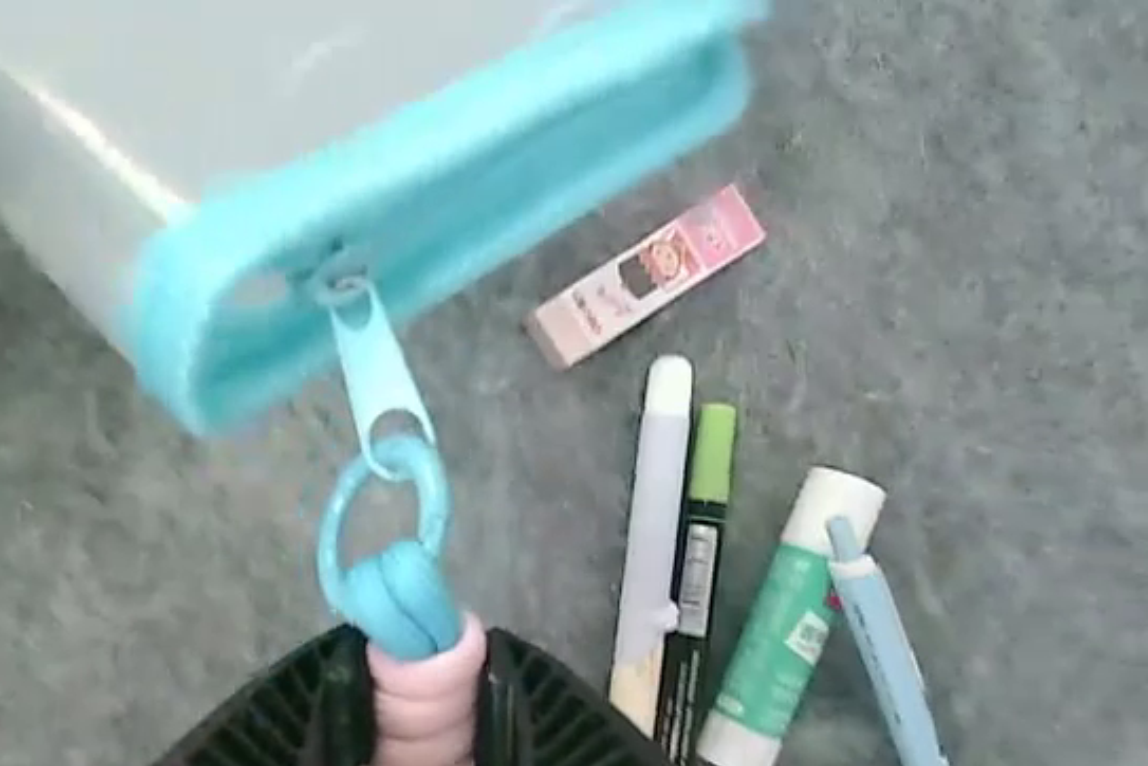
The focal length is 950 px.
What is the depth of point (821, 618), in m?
0.244
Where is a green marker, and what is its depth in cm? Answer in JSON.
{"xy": [702, 551], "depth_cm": 24.7}
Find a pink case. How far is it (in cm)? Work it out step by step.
Pixel: (645, 303)
Opposite edges: (542, 345), (751, 209)
Span in the image = sqrt((751 - 542)^2 + (345 - 209)^2) = 249 px
Physical span ≈ 6.2 cm
Depth = focal length * physical span / span in the image = 950 * 6.2 / 249 = 23.7 cm
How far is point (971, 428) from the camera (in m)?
0.266
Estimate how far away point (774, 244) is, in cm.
25.2
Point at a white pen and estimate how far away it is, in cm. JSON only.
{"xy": [652, 540], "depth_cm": 24.3}
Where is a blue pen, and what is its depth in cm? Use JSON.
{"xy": [914, 741], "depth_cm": 25.0}
